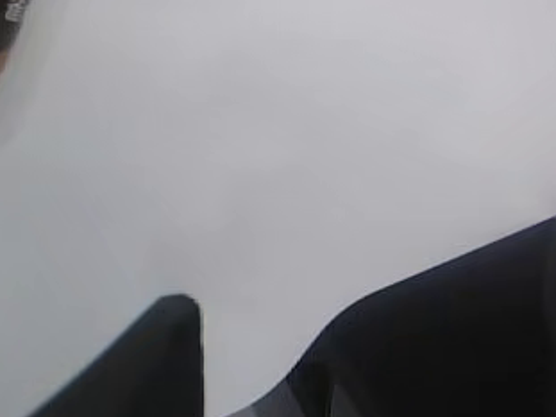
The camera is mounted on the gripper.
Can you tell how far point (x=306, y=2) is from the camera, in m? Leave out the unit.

0.317

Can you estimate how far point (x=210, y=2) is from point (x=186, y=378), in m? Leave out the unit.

0.218

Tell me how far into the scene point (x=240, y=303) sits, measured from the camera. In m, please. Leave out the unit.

0.349

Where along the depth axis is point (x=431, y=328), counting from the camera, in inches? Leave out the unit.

23.7

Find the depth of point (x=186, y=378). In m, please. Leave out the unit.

0.113

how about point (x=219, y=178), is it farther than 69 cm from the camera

No

